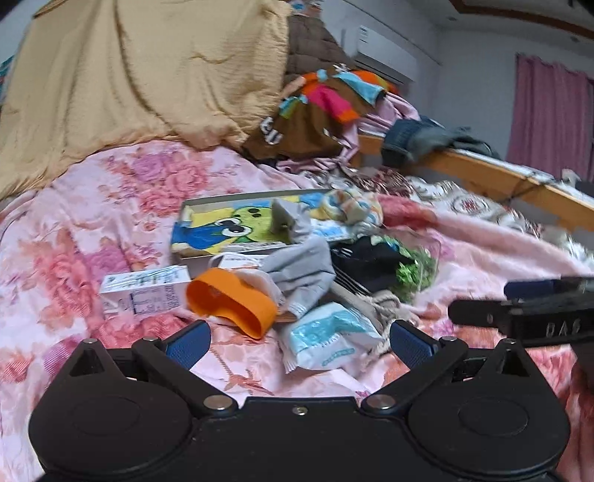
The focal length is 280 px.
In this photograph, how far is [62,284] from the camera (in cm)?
23.2

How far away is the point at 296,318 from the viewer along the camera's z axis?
24.3 centimetres

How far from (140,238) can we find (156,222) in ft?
0.275

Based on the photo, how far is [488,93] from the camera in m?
2.020

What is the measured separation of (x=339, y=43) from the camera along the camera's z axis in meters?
1.486

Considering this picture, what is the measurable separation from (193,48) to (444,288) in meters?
1.264

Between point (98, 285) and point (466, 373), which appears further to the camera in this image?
point (98, 285)

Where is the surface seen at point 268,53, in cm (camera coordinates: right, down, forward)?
(-11.9, -74.7, 81.7)

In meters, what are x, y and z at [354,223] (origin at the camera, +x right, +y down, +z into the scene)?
(0.090, -0.056, 0.457)

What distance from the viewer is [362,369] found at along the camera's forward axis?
0.235m

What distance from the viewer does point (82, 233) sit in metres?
0.408

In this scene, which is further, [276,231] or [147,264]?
[276,231]

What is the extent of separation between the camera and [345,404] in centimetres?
6.0

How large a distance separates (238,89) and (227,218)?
65.9cm

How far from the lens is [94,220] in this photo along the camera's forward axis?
0.449 meters

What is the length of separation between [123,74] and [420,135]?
103.9 cm

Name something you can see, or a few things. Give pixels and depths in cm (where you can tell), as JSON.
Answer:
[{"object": "small white carton", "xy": [143, 291], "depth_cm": 27.2}, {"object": "cartoon-print tin box", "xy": [238, 223], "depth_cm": 55.2}, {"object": "blue-white packet", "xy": [329, 339], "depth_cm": 22.3}, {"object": "orange band", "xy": [232, 302]}, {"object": "grey sock", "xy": [303, 269], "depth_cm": 28.0}]

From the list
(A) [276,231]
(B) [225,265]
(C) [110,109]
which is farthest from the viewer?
(C) [110,109]
